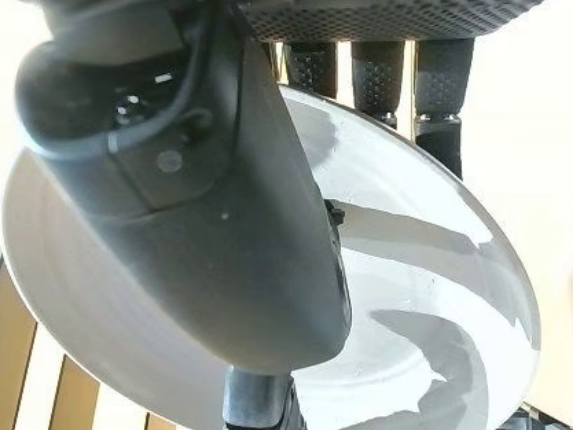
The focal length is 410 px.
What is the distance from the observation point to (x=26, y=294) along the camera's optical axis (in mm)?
162

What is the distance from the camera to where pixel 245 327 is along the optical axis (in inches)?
3.09

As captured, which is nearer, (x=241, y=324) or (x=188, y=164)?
(x=188, y=164)

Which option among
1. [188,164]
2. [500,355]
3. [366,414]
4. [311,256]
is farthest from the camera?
[366,414]

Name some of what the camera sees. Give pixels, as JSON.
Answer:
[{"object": "plate", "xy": [443, 323]}]

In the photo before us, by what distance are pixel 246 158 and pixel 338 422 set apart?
0.172 meters

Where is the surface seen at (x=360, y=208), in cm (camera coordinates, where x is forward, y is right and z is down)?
(12.3, 2.2, -0.2)

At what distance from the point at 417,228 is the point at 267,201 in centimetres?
6.8

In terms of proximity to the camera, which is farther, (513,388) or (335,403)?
(335,403)

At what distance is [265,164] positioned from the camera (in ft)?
0.198

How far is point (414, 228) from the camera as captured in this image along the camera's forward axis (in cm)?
11.8

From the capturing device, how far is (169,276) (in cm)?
6.8

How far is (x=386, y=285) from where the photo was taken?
143 mm

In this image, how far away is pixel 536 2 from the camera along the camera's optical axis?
0.056 m

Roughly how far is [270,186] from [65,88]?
28mm

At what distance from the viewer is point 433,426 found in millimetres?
166

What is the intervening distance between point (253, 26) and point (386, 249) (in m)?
0.086

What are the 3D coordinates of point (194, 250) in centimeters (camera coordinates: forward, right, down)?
(6.4, -1.3, 0.5)
